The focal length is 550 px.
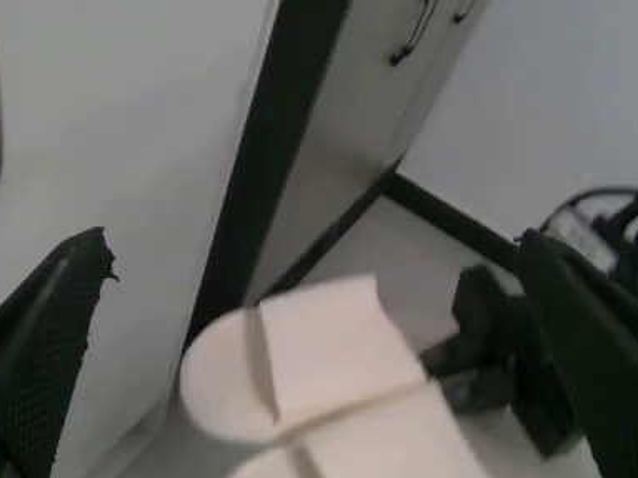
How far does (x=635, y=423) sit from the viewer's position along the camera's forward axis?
0.089 metres

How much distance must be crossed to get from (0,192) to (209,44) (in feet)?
0.579

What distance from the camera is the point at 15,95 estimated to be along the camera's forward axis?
217 mm

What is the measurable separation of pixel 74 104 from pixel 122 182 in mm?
67

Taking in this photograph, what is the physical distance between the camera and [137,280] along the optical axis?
36.8cm

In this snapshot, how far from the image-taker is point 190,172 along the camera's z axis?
382 mm

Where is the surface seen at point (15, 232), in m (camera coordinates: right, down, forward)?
(-0.144, -0.003, 0.242)

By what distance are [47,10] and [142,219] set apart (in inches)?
5.88

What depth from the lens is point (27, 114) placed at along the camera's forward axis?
8.89 inches

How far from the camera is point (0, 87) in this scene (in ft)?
0.683

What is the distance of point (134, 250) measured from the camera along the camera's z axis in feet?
1.151

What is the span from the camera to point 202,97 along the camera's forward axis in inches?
14.25

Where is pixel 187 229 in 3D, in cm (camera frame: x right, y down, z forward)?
(-10.4, -0.8, 41.1)

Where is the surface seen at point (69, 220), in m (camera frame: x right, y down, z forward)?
(-0.134, -0.010, 0.276)

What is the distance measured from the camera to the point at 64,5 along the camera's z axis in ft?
0.747
